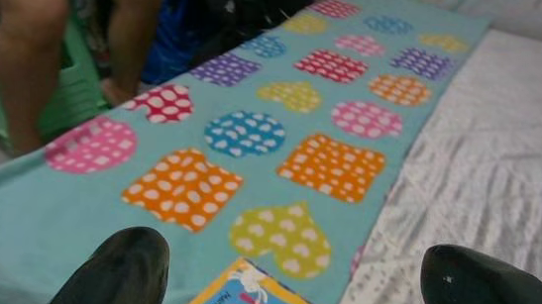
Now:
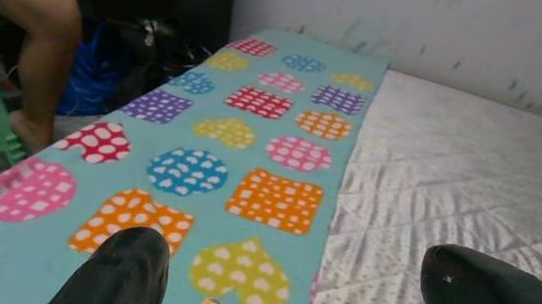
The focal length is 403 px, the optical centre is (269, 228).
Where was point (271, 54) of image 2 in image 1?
[354, 16]
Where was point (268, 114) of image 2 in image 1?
[338, 78]
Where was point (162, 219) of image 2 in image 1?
[211, 178]
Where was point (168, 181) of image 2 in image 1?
[224, 143]
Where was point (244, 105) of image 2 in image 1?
[314, 69]
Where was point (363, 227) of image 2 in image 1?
[425, 200]
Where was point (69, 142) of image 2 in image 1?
[136, 102]
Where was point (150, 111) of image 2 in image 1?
[217, 74]
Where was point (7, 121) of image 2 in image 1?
[99, 88]
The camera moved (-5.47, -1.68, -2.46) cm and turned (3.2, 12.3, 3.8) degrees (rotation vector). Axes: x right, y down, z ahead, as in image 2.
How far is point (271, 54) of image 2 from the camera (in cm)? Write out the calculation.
In image 1: (354, 16)
Lens distortion: small
Corrected for the turn = (354, 16) rotated by (-3.2, -12.3, -3.8) degrees = (252, 45)
Disparity in x = 252 − 271 = -19 px
Pixels from centre = 252 − 269 = -17 px
Depth = (focal length × move right − pixels from centre × move ahead) / disparity = (403 × (-5.47) − (-17) × (-2.46)) / (-19) = (-2204.41 − 41.82) / (-19) = -2246.23 / (-19) = 118.2 cm
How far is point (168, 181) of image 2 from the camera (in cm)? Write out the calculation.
In image 1: (224, 143)
Lens distortion: small
Corrected for the turn = (224, 143) rotated by (-3.2, -12.3, -3.8) degrees = (129, 169)
Disparity in x = 129 − 168 = -39 px
Pixels from centre = 129 − 269 = -140 px
Depth = (focal length × move right − pixels from centre × move ahead) / disparity = (403 × (-5.47) − (-140) × (-2.46)) / (-39) = (-2204.41 − 344.4) / (-39) = -2548.81 / (-39) = 65.4 cm
